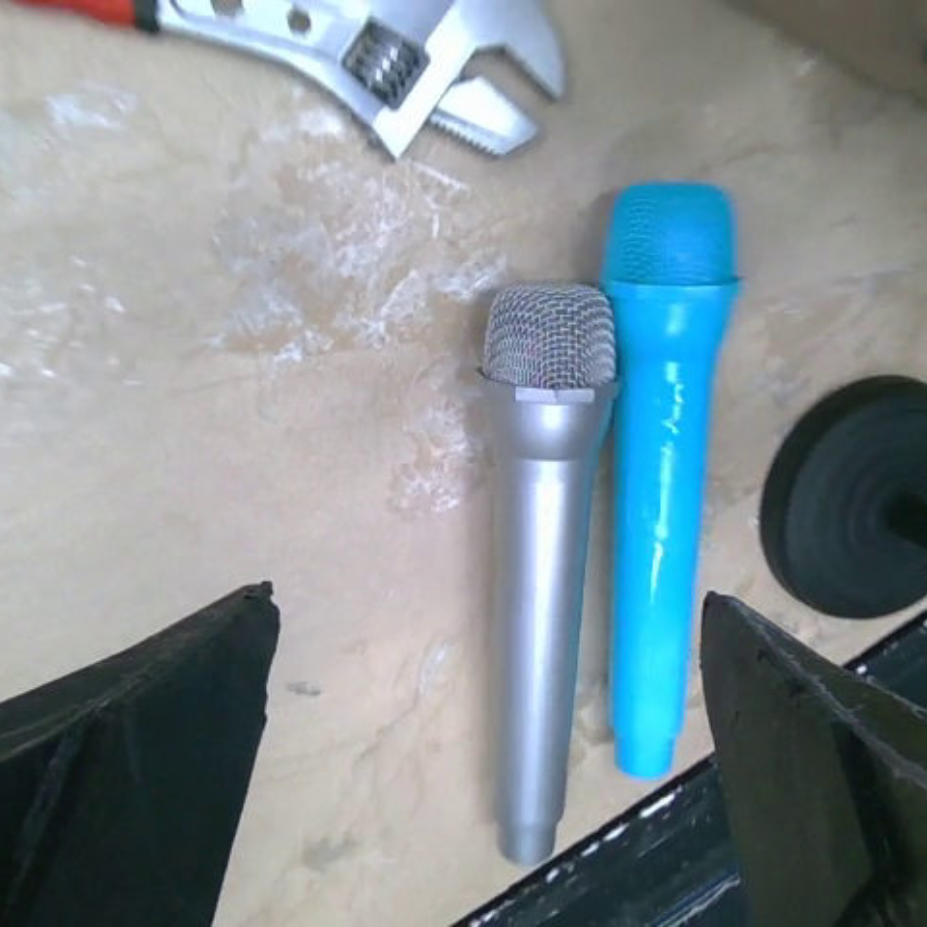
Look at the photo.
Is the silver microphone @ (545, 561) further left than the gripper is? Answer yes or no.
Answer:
No
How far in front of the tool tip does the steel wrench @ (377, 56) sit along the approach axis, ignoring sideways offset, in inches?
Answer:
7.2 in
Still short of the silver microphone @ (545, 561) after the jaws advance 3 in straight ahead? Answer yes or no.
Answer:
Yes
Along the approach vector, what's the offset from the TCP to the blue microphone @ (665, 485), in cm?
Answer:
11.5 cm
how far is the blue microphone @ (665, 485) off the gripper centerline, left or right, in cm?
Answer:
Right by 5.6 cm
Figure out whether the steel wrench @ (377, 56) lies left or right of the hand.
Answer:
Left
